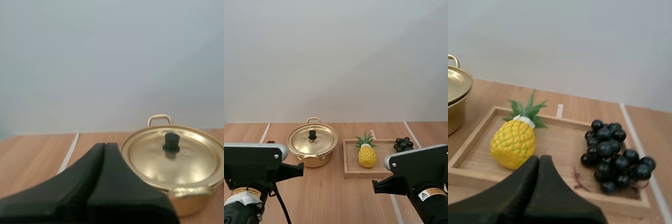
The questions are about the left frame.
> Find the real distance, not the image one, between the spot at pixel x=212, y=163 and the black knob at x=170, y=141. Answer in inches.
around 2.6 inches
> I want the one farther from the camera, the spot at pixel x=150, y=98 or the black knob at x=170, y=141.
the spot at pixel x=150, y=98
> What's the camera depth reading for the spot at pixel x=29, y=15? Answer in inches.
around 16.4 inches
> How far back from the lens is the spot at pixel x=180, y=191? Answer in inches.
around 7.7 inches
